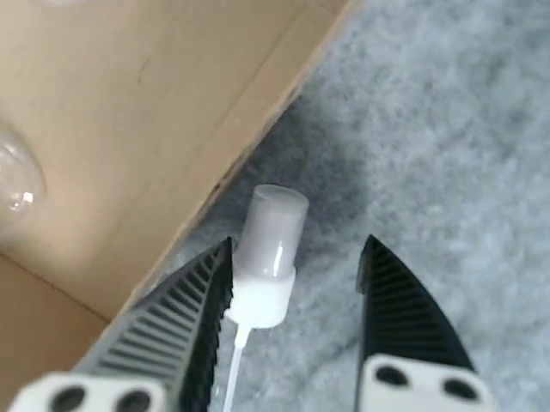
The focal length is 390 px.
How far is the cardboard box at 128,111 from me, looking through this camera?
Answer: ~155 millimeters
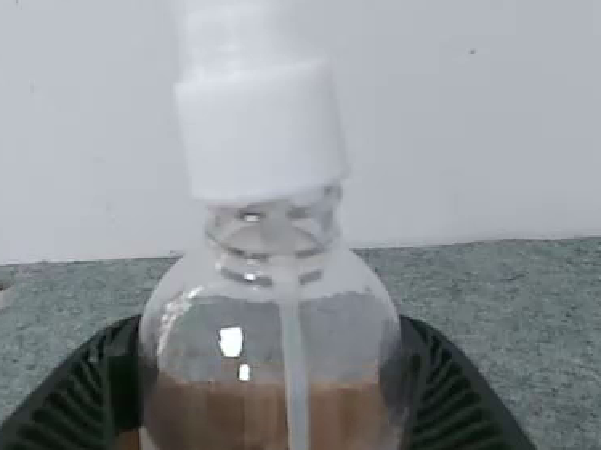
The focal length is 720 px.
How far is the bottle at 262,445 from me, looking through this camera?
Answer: ~120 millimeters
